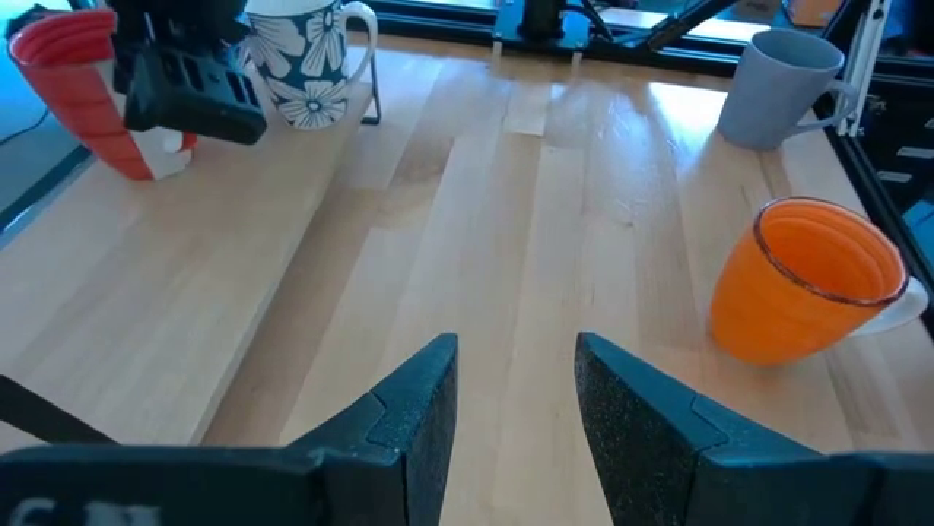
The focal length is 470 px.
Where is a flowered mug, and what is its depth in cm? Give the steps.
Location: (296, 41)
Opposite edges: (256, 65), (367, 65)
Apparent size = 367 − 256 = 111 px
True size ≈ 9.4 cm
Depth = focal length × true size / apparent size = 470 × 9.4 / 111 = 39.8 cm
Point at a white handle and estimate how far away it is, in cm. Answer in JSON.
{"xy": [909, 313], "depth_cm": 29.8}
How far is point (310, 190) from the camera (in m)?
0.38
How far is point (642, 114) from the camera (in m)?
0.56
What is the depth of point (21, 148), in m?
1.72
